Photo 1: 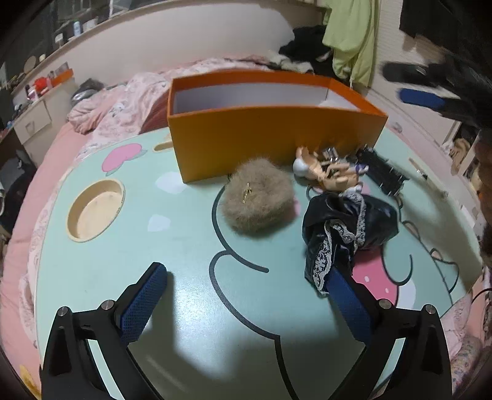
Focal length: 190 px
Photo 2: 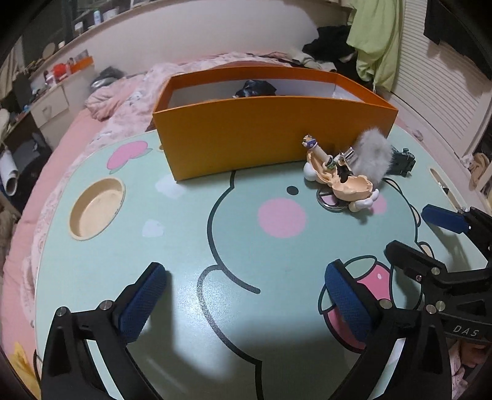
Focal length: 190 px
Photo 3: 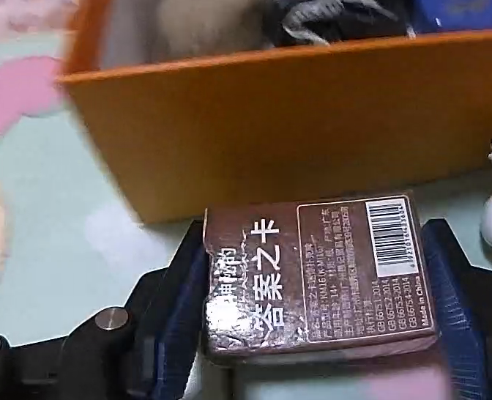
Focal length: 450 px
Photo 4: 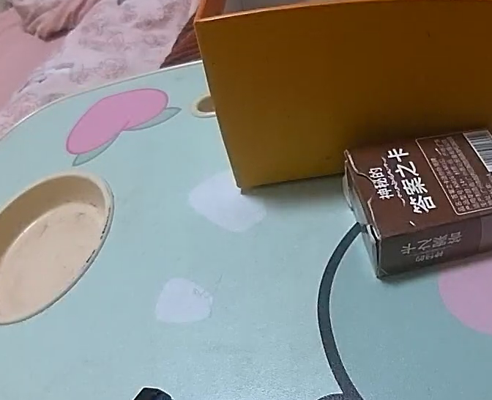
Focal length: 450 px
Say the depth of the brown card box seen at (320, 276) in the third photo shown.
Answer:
106 millimeters
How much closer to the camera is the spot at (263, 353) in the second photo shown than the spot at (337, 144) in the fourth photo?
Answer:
68 millimeters
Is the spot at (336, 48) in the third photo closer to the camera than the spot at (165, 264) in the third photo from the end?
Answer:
Yes
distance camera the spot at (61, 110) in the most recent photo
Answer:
252 millimeters
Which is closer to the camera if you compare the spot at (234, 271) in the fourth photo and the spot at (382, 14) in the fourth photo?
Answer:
The spot at (382, 14) in the fourth photo
